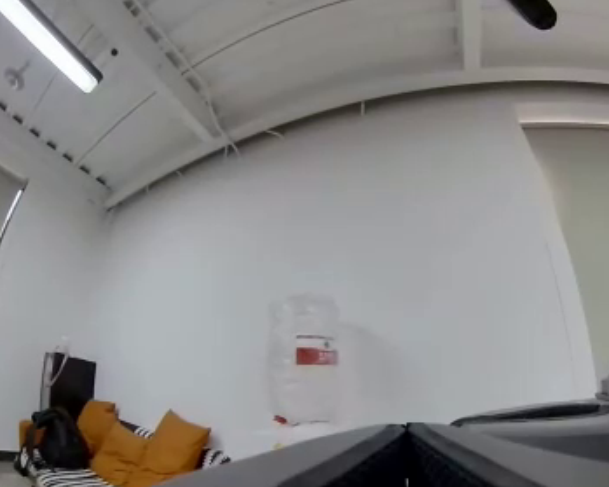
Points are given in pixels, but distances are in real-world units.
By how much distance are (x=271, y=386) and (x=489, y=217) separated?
1.186m

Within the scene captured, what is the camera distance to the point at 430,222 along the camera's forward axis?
116.4 cm

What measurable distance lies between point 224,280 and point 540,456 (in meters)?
1.727

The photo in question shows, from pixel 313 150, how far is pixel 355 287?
1.083 m

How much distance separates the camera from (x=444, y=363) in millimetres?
841

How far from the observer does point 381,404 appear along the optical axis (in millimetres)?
895

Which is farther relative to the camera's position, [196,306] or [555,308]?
[196,306]

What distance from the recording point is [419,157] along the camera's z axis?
4.572 feet

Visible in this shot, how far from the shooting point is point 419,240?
114.7 cm

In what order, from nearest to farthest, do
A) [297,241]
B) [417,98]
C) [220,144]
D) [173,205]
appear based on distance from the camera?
[297,241] < [417,98] < [220,144] < [173,205]

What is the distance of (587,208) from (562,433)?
1616 mm

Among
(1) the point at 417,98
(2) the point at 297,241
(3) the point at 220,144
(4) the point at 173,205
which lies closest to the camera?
(2) the point at 297,241

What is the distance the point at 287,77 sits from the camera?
189.3 centimetres

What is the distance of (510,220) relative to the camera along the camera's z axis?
3.161ft

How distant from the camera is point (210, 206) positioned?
2.139 m

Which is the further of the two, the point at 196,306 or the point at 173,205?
the point at 173,205

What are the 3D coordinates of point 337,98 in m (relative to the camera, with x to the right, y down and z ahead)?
(0.175, -1.014, 1.794)

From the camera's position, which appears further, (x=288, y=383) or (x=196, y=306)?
(x=196, y=306)

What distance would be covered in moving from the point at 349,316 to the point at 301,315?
28.7 cm

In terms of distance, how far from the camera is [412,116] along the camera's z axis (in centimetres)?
160.4

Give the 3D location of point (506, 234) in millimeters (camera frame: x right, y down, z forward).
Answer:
(879, -72, 943)

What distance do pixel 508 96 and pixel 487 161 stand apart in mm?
693

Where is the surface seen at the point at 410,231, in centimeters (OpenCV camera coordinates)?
(49.6, -6.9, 119.2)
